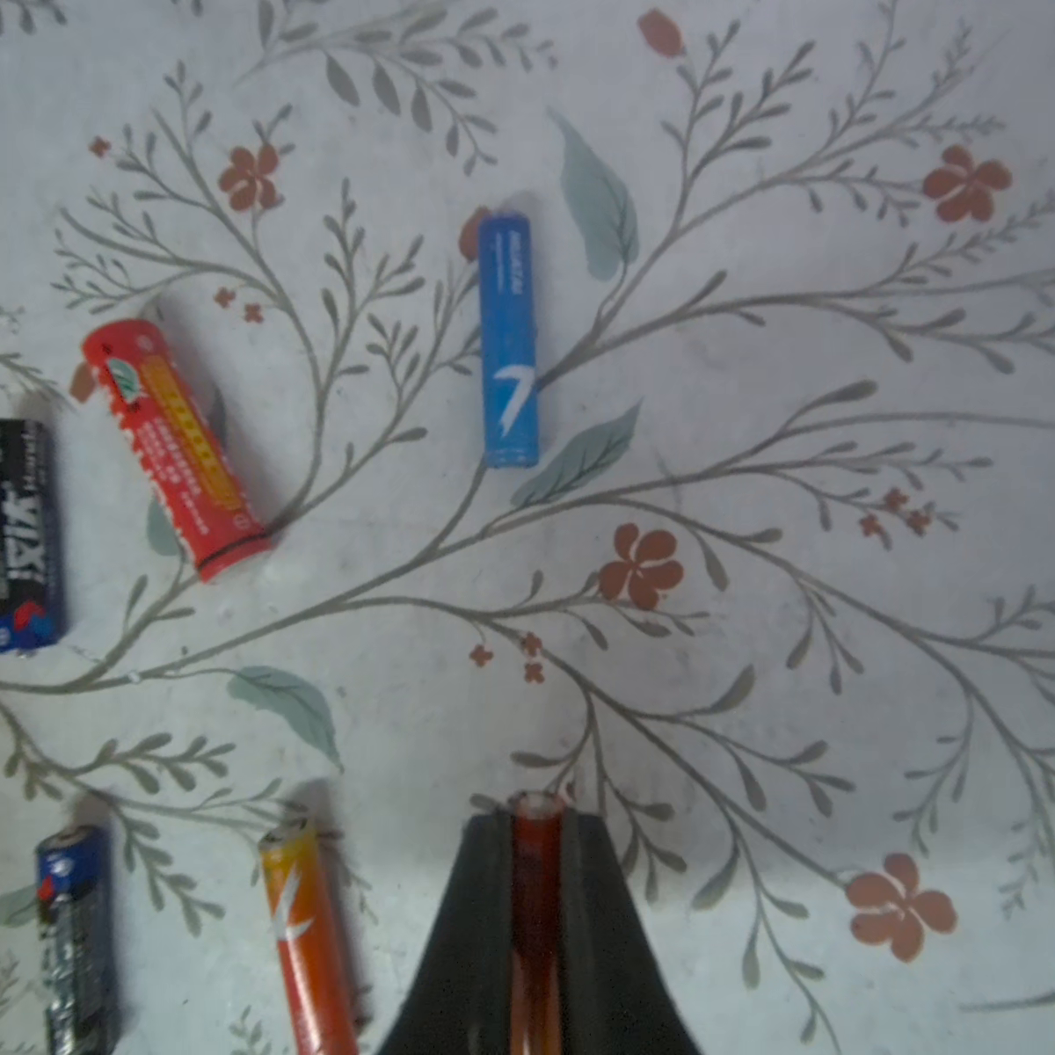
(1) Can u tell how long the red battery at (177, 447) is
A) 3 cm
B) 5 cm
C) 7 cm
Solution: B)
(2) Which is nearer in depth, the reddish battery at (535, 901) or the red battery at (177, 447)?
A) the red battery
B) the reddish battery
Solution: B)
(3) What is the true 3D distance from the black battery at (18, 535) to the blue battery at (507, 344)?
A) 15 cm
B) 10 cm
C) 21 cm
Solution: B)
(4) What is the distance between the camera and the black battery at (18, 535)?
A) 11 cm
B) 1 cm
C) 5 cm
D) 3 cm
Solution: A)
